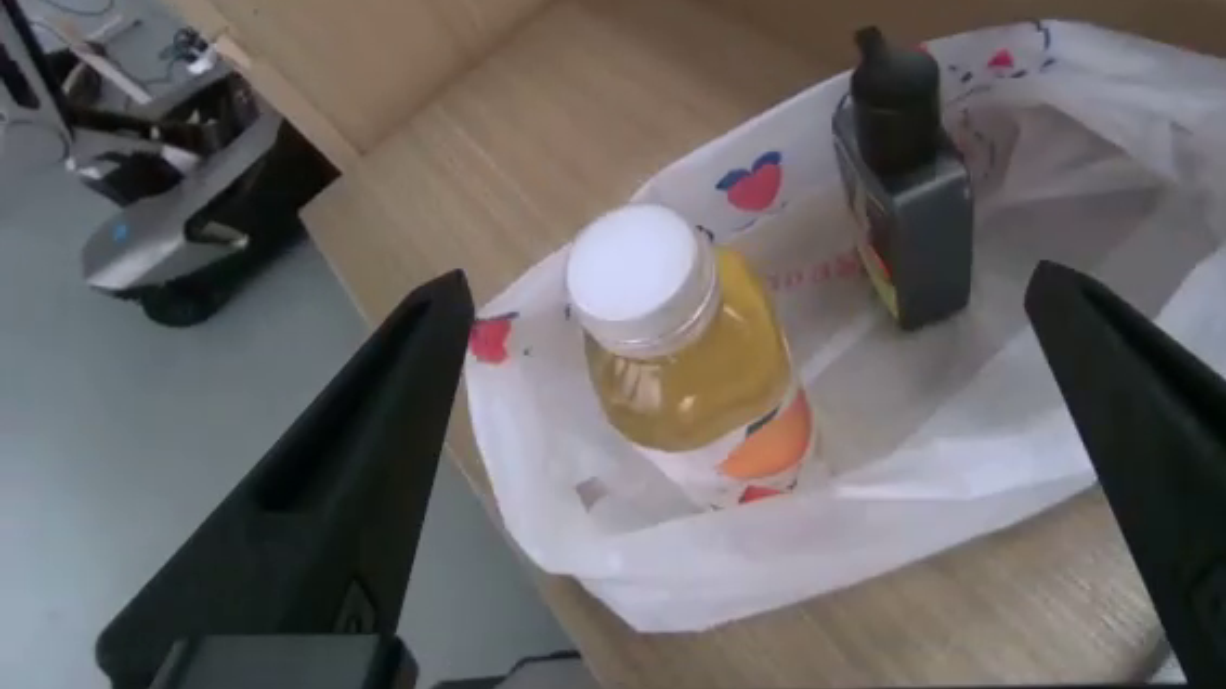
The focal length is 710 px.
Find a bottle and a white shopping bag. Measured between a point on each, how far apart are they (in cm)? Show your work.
Bottle: at (689, 371), depth ≈ 19.9 cm
White shopping bag: at (1177, 167), depth ≈ 30.2 cm
Offset in the image plane ≈ 22.4 cm
Depth offset = 30.2 - 19.9 = 10.3 cm
Total distance = √(offset in the image plane² + depth offset²) = √(22.4² + 10.3²) = 24.7 cm
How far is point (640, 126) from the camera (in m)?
0.475
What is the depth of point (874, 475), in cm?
25.2
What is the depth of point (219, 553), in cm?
7.0
